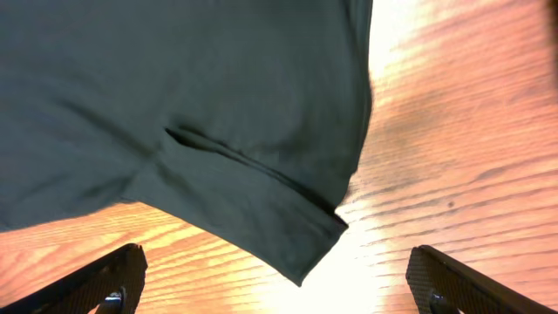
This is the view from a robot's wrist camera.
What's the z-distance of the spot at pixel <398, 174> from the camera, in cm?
19.2 centimetres

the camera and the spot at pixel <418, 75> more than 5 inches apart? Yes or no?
yes

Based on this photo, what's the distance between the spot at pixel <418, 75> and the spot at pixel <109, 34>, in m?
0.231 metres

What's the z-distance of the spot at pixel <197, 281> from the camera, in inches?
10.7 inches

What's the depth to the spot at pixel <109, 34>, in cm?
22.4 centimetres

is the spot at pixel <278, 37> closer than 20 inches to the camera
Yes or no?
yes

